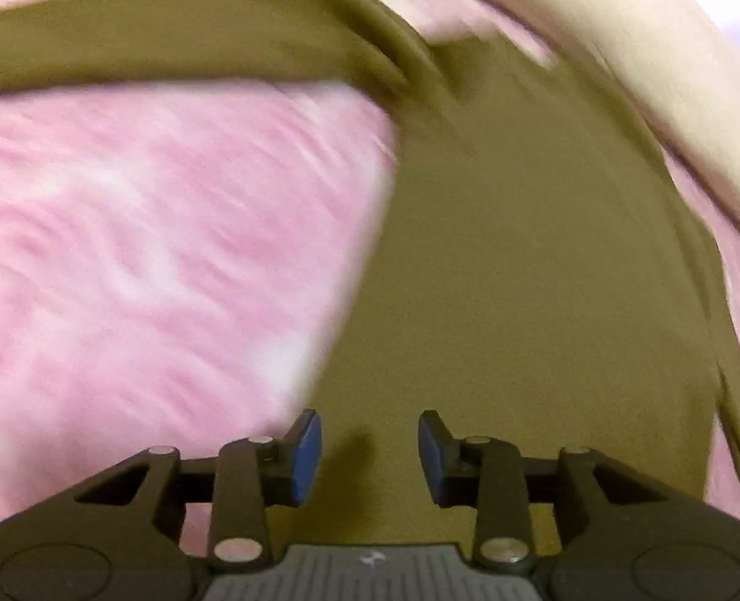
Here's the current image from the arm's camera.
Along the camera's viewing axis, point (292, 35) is 0.261m out.
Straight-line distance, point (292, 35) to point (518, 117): 0.183m.
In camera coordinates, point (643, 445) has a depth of 0.268m.
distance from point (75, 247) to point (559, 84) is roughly 0.418m
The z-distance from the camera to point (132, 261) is 0.183m.
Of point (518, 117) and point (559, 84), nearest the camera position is point (518, 117).
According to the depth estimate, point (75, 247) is 0.174m from the camera.
